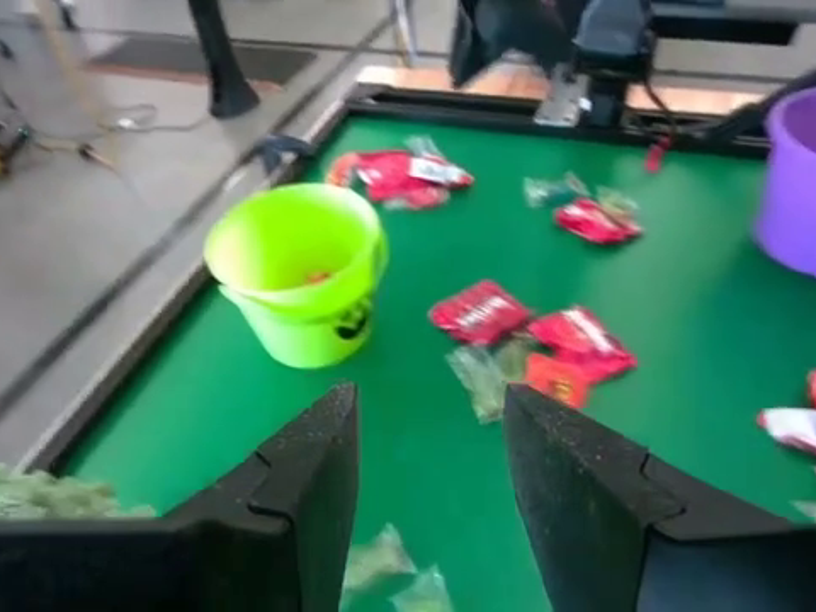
In image terms, which way, right or left, should the gripper shift to go from the pale greenish crinkly-wrapped sweet @ x=11, y=495 over to the red candy packet @ x=483, y=313?
a) left
b) right
=> b)
If a visual-servo error is the pale greenish crinkly-wrapped sweet @ x=11, y=495's pixel position minus the red candy packet @ x=483, y=313's, does the x part of that error point left or right?
a) right
b) left
=> b)
If detections are sorted by top-left-origin y in descending order, which comes first, the pale greenish crinkly-wrapped sweet @ x=11, y=495 or the red candy packet @ x=483, y=313?
a) the red candy packet
b) the pale greenish crinkly-wrapped sweet
=> b)
Which is safer from a crop that removes the bottom part of the photo, the red candy packet @ x=483, y=313 or the pale greenish crinkly-wrapped sweet @ x=11, y=495?
a) the pale greenish crinkly-wrapped sweet
b) the red candy packet
=> b)
